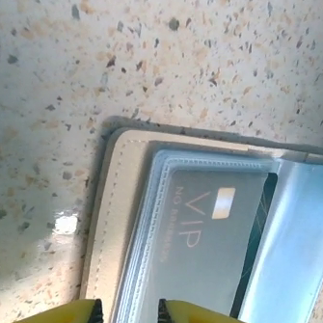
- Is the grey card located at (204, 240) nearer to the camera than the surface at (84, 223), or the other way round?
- Depth-wise, of the surface at (84, 223) and the grey card located at (204, 240), the nearer is the surface at (84, 223).
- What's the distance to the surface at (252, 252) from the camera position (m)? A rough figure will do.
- The range from the camera to the surface at (252, 252) is 0.15 metres.
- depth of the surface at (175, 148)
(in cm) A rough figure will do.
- The surface at (175, 148) appears at a camera distance of 12 centimetres.
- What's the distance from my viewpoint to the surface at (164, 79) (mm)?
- Along the camera's viewing axis, the surface at (164, 79) is 111 millimetres out.
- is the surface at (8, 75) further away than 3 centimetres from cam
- yep
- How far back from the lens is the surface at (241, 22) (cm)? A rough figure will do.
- The surface at (241, 22) lies at roughly 13 centimetres from the camera.
